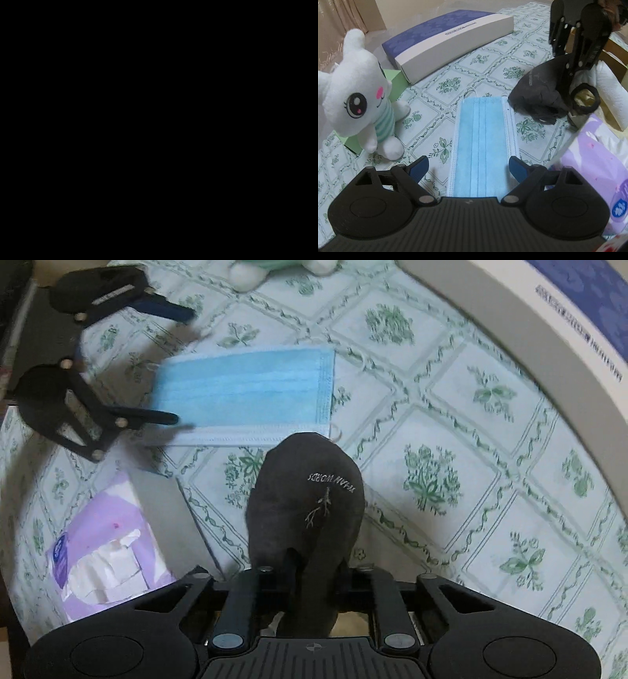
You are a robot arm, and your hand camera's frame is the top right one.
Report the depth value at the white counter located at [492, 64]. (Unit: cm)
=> It's 29.7 cm away.
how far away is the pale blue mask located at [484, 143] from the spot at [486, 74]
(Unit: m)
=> Approximately 0.152 m.
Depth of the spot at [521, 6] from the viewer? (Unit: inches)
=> 24.6 in from the camera.
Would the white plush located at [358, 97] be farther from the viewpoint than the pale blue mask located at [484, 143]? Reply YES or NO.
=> NO
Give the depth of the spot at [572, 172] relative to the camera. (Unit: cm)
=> Depth: 7.2 cm.
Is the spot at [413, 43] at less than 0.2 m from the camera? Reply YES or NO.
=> NO
